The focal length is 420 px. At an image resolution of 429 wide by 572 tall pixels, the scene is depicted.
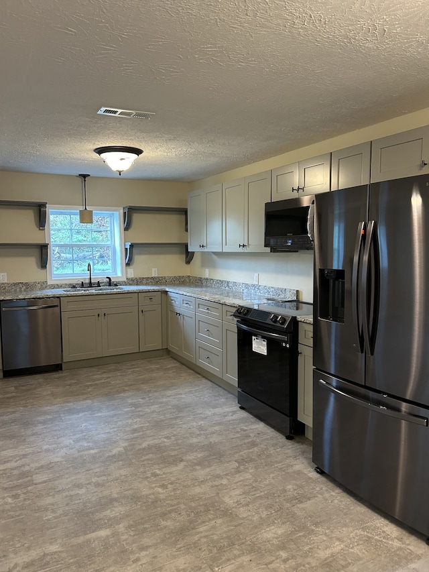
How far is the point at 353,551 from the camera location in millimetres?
1998

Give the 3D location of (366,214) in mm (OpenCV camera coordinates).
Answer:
(820, -388, 2260)

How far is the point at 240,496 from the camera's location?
8.04 ft

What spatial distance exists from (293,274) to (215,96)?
201 centimetres

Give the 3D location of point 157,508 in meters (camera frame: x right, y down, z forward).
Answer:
(-0.32, 1.25, 2.34)

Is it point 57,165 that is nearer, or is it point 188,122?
point 188,122

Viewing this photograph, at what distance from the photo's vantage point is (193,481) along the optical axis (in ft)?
8.55

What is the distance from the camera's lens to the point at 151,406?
3.84 metres

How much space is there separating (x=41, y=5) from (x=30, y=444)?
9.22 feet

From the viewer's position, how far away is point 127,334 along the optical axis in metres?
5.20

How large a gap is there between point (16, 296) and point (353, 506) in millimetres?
3863

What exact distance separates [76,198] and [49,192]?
0.33 meters

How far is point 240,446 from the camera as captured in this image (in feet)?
10.0

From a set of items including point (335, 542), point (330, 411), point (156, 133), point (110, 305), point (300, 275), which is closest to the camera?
point (335, 542)

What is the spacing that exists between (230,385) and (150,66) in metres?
3.02

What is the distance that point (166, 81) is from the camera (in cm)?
221

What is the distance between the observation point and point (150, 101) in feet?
8.25

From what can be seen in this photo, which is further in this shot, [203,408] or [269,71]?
[203,408]

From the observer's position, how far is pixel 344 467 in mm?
2451

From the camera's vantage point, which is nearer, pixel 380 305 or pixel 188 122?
pixel 380 305

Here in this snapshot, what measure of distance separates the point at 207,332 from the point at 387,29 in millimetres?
3192

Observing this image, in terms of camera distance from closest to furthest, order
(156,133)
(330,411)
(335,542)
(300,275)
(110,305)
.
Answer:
(335,542)
(330,411)
(156,133)
(300,275)
(110,305)

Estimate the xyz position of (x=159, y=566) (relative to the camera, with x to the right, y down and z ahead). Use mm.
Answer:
(-250, 1281, 1912)
